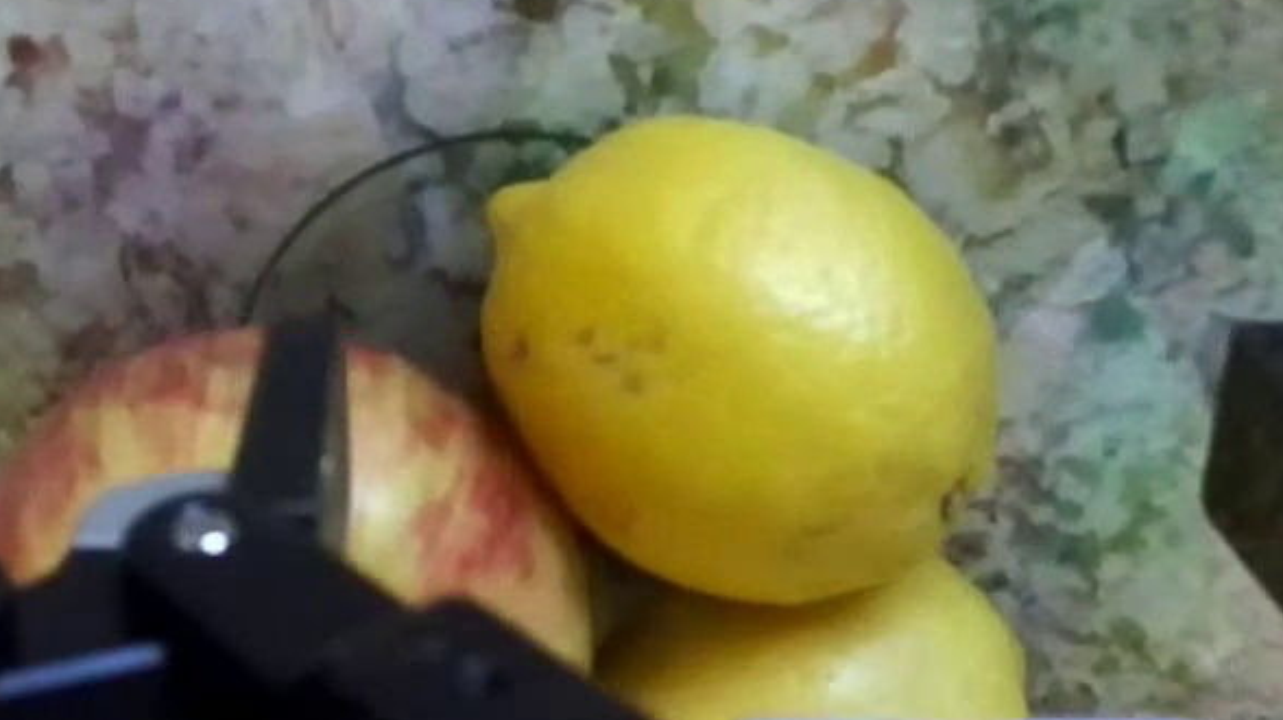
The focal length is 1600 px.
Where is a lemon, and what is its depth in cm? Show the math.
Location: (736, 326)
Opposite edges: (485, 360), (993, 360)
Apparent size = 993 − 485 = 508 px
Real size ≈ 5.9 cm
Distance from the camera = focal length × real size / apparent size = 1600 × 5.9 / 508 = 18.6 cm
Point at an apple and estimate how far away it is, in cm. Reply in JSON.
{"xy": [454, 522], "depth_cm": 18.2}
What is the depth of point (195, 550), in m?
0.112
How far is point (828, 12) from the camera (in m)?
0.225
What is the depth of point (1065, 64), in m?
0.225
